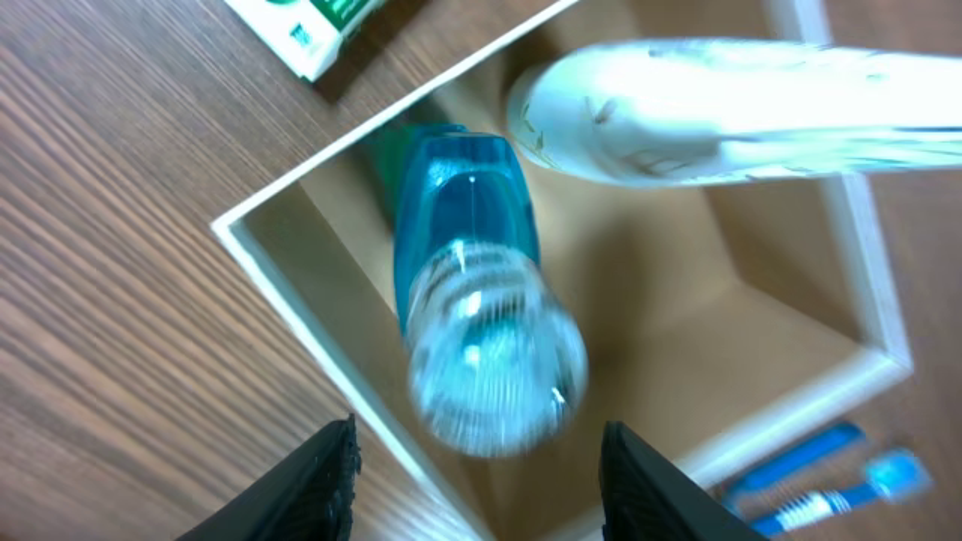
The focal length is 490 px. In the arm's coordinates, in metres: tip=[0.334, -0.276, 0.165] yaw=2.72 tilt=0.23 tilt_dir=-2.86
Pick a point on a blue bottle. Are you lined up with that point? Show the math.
Blue bottle: at (492, 338)
Spot straight below the gripper: (422, 237)
Error right in the picture ~ 0.004 m
Error up in the picture ~ 0.020 m, after correcting for the viewing angle (in raw pixels, the point is below the landing spot)
Picture right, in the arm's axes = (cos(yaw), sin(yaw)) = (cos(2.72), sin(2.72)) = (-0.912, 0.409)
Picture up, in the arm's axes = (-sin(yaw), cos(yaw)) = (-0.409, -0.912)
Move = error right * picture right + error up * picture up = 0.004 * (-0.912, 0.409) + 0.020 * (-0.409, -0.912) = (-0.012, -0.017) m
New position = tip + move = (0.334, -0.276) + (-0.012, -0.017) = (0.322, -0.293) m
Length of the move = sqrt((-0.012)**2 + (-0.017)**2) = 0.021 m
Lined up (within 0.02 m)? 0.021 >= 0.02, so no
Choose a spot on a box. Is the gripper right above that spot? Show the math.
Box: at (723, 287)
Spot straight below the gripper: (422, 237)
Error right in the picture ~ 0.178 m
Error up in the picture ~ -0.035 m
Picture right, in the arm's axes = (cos(yaw), sin(yaw)) = (cos(2.72), sin(2.72)) = (-0.912, 0.409)
Picture up, in the arm's axes = (-sin(yaw), cos(yaw)) = (-0.409, -0.912)
Move = error right * picture right + error up * picture up = 0.178 * (-0.912, 0.409) + (-0.035) * (-0.409, -0.912) = (-0.148, 0.105) m
New position = tip + move = (0.334, -0.276) + (-0.148, 0.105) = (0.186, -0.171) m
Length of the move = sqrt((-0.148)**2 + 0.105**2) = 0.181 m
Lined up (within 0.02 m)? 0.181 >= 0.02, so no
